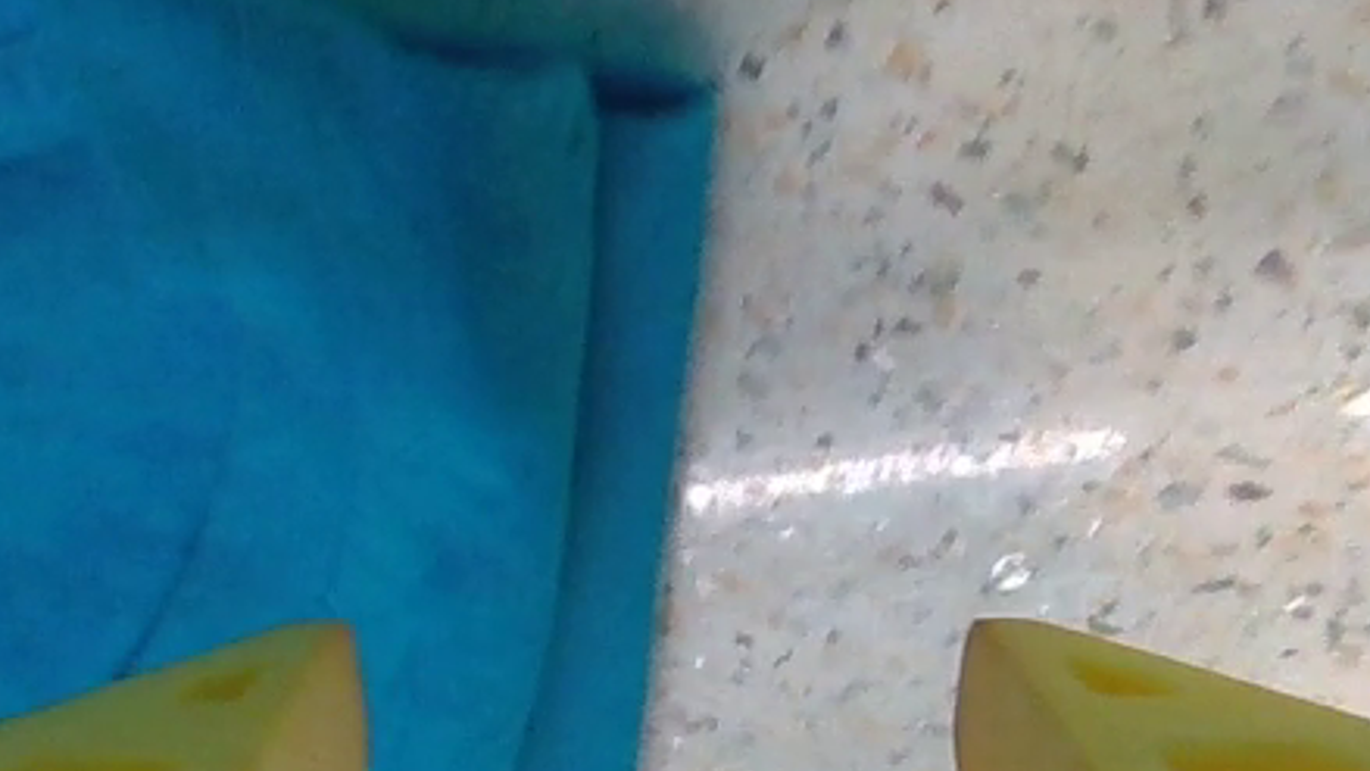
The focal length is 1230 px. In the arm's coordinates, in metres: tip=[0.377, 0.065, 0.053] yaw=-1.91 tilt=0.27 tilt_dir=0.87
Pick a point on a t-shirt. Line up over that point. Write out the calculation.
T-shirt: pixel (107, 282)
Spot straight below the gripper: (756, 411)
Gap right in the image ≈ -0.067 m
Gap up in the image ≈ 0.016 m
Image right, in the arm's axes = (cos(yaw), sin(yaw)) = (cos(-1.91), sin(-1.91)) = (-0.333, -0.943)
Image up, in the arm's axes = (-sin(yaw), cos(yaw)) = (0.943, -0.333)
Move = gap right × image right + gap up × image up = -0.067 × (-0.333, -0.943) + 0.016 × (0.943, -0.333) = (0.037, 0.058) m
New position = tip + move = (0.377, 0.065) + (0.037, 0.058) = (0.414, 0.123) m
Length of the move = √(0.037² + 0.058²) = 0.069 m
Lined up before moving (within 0.02 m)? 0.069 ≥ 0.02, so no
